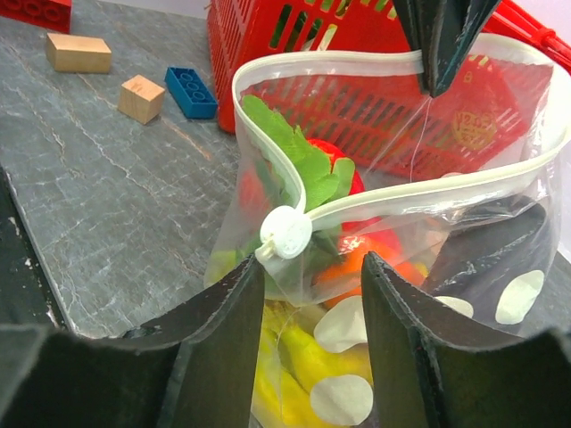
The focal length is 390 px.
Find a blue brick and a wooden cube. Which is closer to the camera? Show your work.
Blue brick: pixel (188, 89), depth ≈ 41.4 cm
Wooden cube: pixel (141, 97), depth ≈ 35.8 cm
Compare the depths: 35.8 < 41.4
Closer: wooden cube
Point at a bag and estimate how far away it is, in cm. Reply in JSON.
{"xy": [414, 192], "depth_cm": 13.4}
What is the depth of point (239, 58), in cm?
35.9
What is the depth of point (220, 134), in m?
0.424
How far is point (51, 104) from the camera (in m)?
0.336
